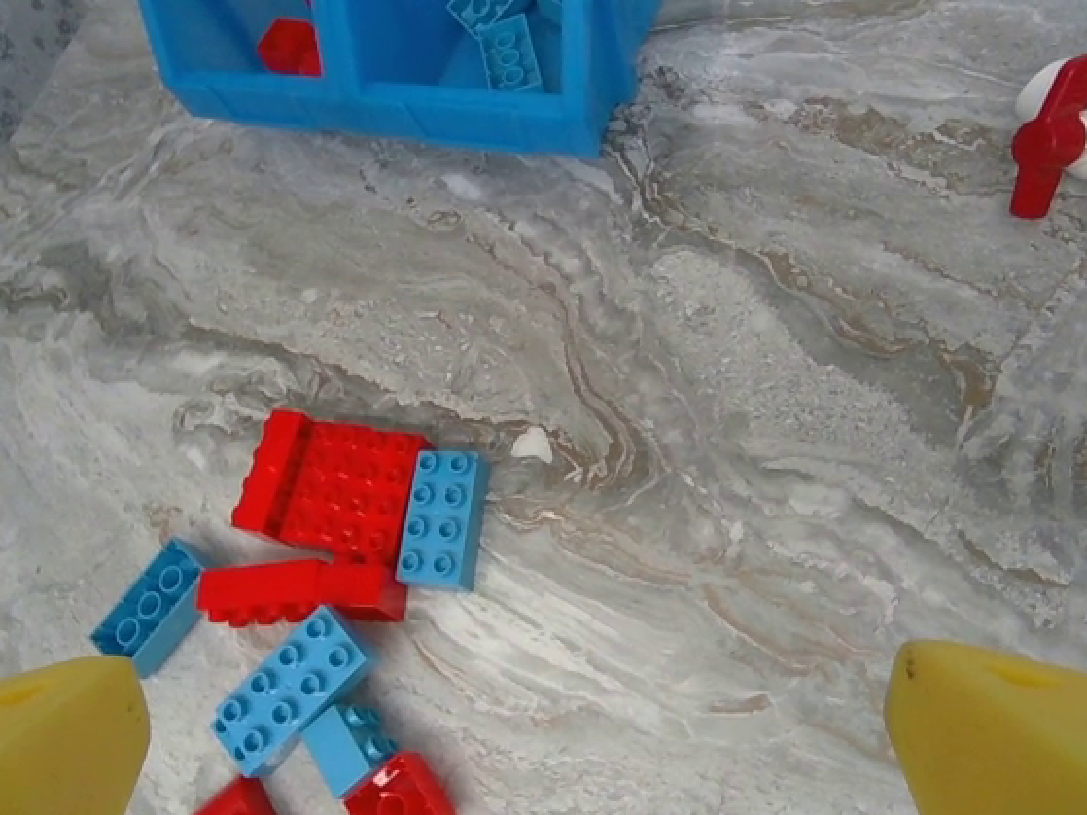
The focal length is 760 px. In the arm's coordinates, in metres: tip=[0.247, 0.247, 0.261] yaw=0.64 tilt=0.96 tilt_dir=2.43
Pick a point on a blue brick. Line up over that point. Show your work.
Blue brick: pixel (321, 660)
Going straight down, the gripper lands at: (706, 759)
Error right in the image ≈ -0.150 m
Error up in the image ≈ 0.042 m
Image right, in the arm's axes = (cos(yaw), sin(yaw)) = (cos(0.64), sin(0.64)) = (0.802, 0.597)
Image up, in the arm's axes = (-sin(yaw), cos(yaw)) = (-0.597, 0.802)
Move = error right × image right + error up × image up = -0.150 × (0.802, 0.597) + 0.042 × (-0.597, 0.802) = (-0.145, -0.056) m
Goal = tip + move = (0.247, 0.247) + (-0.145, -0.056) = (0.102, 0.191) m
Distance to move = √((-0.145)² + (-0.056)²) = 0.155 m
Lined up already (within 0.02 m)? 0.155 ≥ 0.02, so no
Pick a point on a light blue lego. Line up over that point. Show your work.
Light blue lego: pixel (438, 557)
Going straight down, the gripper lands at: (706, 759)
Error right in the image ≈ -0.104 m
Error up in the image ≈ 0.086 m
Image right, in the arm's axes = (cos(yaw), sin(yaw)) = (cos(0.64), sin(0.64)) = (0.802, 0.597)
Image up, in the arm's axes = (-sin(yaw), cos(yaw)) = (-0.597, 0.802)
Move = error right × image right + error up × image up = -0.104 × (0.802, 0.597) + 0.086 × (-0.597, 0.802) = (-0.135, 0.007) m
Goal = tip + move = (0.247, 0.247) + (-0.135, 0.007) = (0.112, 0.254) m
Distance to move = √((-0.135)² + 0.007²) = 0.135 m
Lined up already (within 0.02 m)? 0.135 ≥ 0.02, so no
